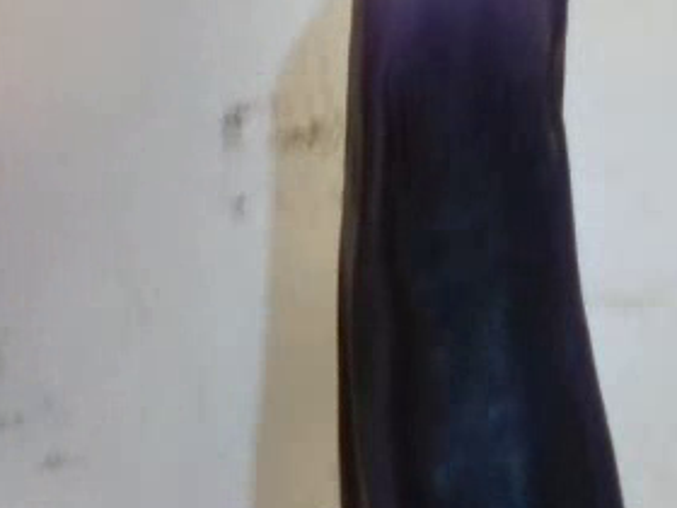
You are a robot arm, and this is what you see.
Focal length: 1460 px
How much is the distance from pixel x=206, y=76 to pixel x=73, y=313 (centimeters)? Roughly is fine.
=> 6 centimeters
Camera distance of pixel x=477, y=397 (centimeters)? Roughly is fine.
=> 16 centimeters
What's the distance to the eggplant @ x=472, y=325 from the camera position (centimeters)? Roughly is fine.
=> 16 centimeters
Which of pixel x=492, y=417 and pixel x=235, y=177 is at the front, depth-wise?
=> pixel x=492, y=417
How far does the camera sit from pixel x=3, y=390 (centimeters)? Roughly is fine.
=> 30 centimeters
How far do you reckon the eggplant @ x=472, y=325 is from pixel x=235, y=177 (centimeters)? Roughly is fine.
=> 15 centimeters
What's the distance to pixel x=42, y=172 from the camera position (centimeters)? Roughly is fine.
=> 30 centimeters
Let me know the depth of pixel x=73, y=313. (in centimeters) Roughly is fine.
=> 30 centimeters
